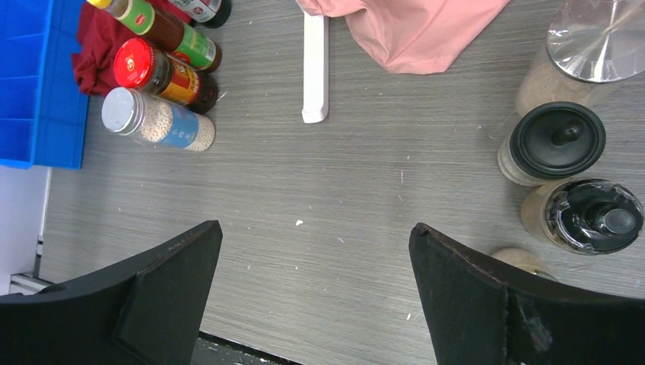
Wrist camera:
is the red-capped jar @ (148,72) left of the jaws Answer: Yes
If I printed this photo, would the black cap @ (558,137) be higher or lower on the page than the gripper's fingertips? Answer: Higher
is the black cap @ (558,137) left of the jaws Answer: No
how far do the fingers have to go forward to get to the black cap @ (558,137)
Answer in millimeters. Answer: Around 101mm
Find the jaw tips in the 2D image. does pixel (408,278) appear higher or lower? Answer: Lower
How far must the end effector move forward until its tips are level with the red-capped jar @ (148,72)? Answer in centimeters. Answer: Around 29.1cm
